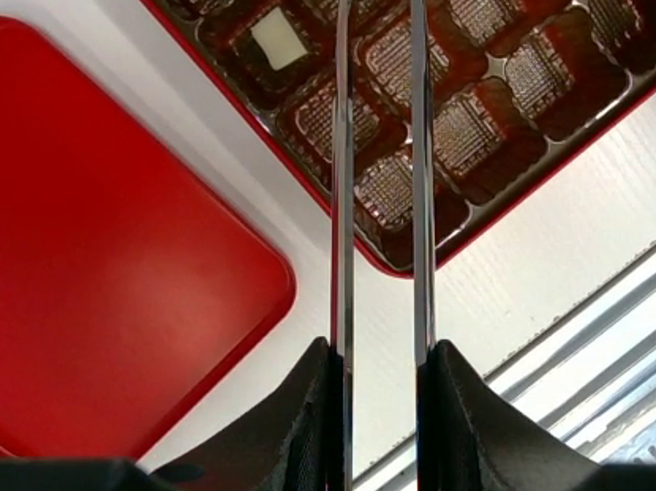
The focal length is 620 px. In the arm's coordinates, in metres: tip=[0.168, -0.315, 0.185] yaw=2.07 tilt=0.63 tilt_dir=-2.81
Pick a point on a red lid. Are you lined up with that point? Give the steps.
Red lid: at (76, 288)
Where the gripper would land if it went straight down: (345, 234)
Offset right in the picture ≈ -0.134 m
Offset up in the picture ≈ -0.024 m
Picture right, in the arm's axes = (cos(yaw), sin(yaw)) = (cos(2.07), sin(2.07)) = (-0.479, 0.878)
Picture up, in the arm's axes = (-sin(yaw), cos(yaw)) = (-0.878, -0.479)
Move = offset right · picture right + offset up · picture up = -0.134 · (-0.479, 0.878) + (-0.024) · (-0.878, -0.479) = (0.085, -0.106) m
Goal = tip + move = (0.168, -0.315) + (0.085, -0.106) = (0.253, -0.421) m
Distance to move = √(0.085² + (-0.106)²) = 0.136 m
Lined up (within 0.02 m)? 0.136 ≥ 0.02, so no
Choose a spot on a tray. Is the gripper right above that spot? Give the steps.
Tray: at (569, 7)
Where the gripper would land if it went straight down: (345, 234)
Offset right in the picture ≈ 0.088 m
Offset up in the picture ≈ 0.100 m
Picture right, in the arm's axes = (cos(yaw), sin(yaw)) = (cos(2.07), sin(2.07)) = (-0.479, 0.878)
Picture up, in the arm's axes = (-sin(yaw), cos(yaw)) = (-0.878, -0.479)
Move = offset right · picture right + offset up · picture up = 0.088 · (-0.479, 0.878) + 0.100 · (-0.878, -0.479) = (-0.130, 0.029) m
Goal = tip + move = (0.168, -0.315) + (-0.130, 0.029) = (0.038, -0.286) m
Distance to move = √((-0.130)² + 0.029²) = 0.133 m
Lined up (within 0.02 m)? 0.133 ≥ 0.02, so no
